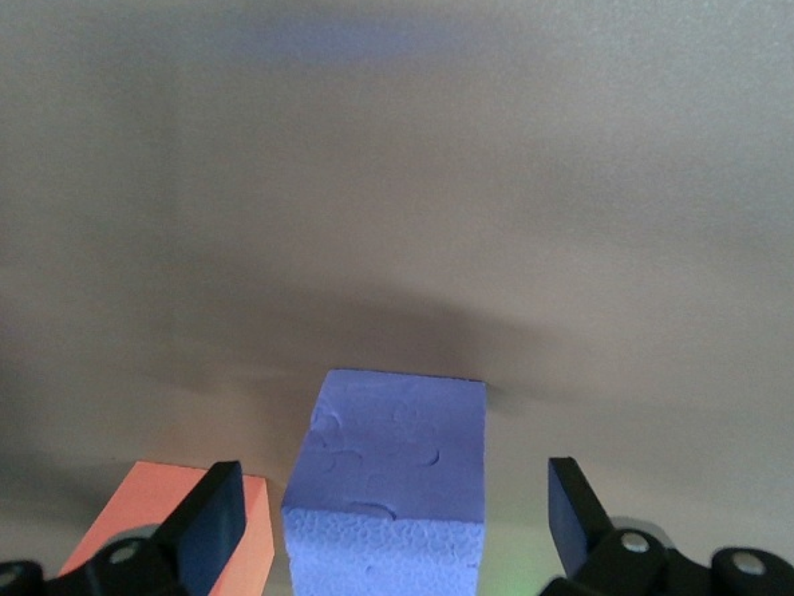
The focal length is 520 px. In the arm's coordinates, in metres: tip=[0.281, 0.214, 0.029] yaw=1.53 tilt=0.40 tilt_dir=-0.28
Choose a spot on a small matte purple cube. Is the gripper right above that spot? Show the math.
Small matte purple cube: pixel (384, 494)
Where the gripper would land: (397, 465)
Error right in the picture ≈ 0.000 m
Error up in the picture ≈ 0.009 m (as if seen from straight overhead; perspective puts the point's pixel below the landing spot)
Picture right, in the arm's axes = (cos(yaw), sin(yaw)) = (cos(1.53), sin(1.53)) = (0.041, 0.999)
Picture up, in the arm's axes = (-sin(yaw), cos(yaw)) = (-0.999, 0.041)
Move = error right × picture right + error up × picture up = 0.000 × (0.041, 0.999) + 0.009 × (-0.999, 0.041) = (-0.009, 0.000) m
Goal = tip + move = (0.281, 0.214) + (-0.009, 0.000) = (0.272, 0.214) m
Length of the move = √((-0.009)² + 0.000²) = 0.009 m
Lined up (within 0.02 m)? 0.009 < 0.02, so yes
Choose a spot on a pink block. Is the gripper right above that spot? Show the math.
Pink block: pixel (153, 489)
Where the gripper would land: (397, 465)
Error right in the picture ≈ -0.112 m
Error up in the picture ≈ -0.055 m
Picture right, in the arm's axes = (cos(yaw), sin(yaw)) = (cos(1.53), sin(1.53)) = (0.041, 0.999)
Picture up, in the arm's axes = (-sin(yaw), cos(yaw)) = (-0.999, 0.041)
Move = error right × picture right + error up × picture up = -0.112 × (0.041, 0.999) + (-0.055) × (-0.999, 0.041) = (0.050, -0.114) m
Goal = tip + move = (0.281, 0.214) + (0.050, -0.114) = (0.331, 0.100) m
Length of the move = √(0.050² + (-0.114)²) = 0.124 m
Lined up (within 0.02 m)? 0.124 ≥ 0.02, so no
